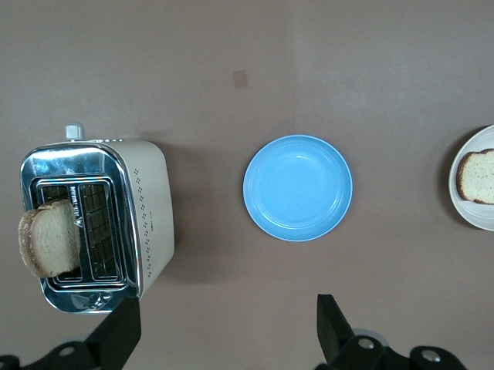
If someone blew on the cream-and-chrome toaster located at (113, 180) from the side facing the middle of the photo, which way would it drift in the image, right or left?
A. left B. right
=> A. left
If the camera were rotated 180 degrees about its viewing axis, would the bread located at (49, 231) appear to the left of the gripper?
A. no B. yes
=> A. no
